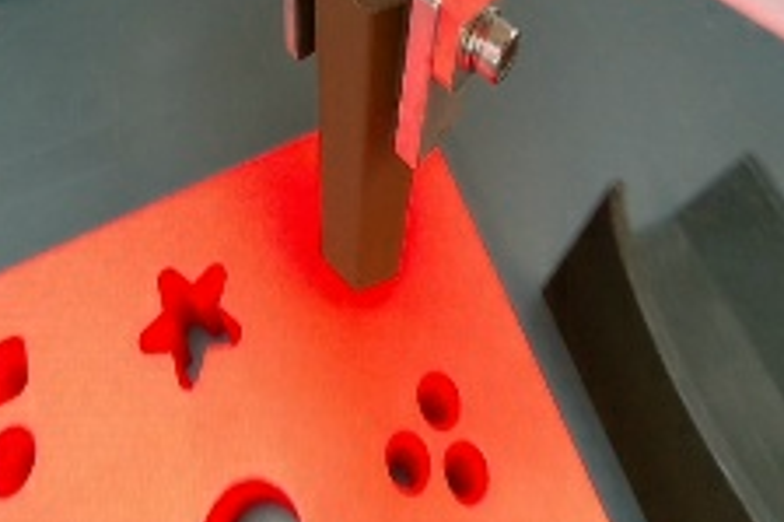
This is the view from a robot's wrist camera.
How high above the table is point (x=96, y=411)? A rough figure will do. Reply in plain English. Its height is 0.05 m.
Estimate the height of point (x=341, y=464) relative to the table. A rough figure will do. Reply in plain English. Its height is 0.05 m.
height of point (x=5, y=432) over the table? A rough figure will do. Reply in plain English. It's 0.05 m up.
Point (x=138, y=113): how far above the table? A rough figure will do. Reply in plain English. Its height is 0.00 m.
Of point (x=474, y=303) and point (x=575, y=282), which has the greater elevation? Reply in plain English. It's point (x=474, y=303).
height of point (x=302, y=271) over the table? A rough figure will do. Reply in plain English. It's 0.05 m up.
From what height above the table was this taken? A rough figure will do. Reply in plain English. The camera is at 0.25 m.
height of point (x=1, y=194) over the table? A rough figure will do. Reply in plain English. It's 0.00 m up.
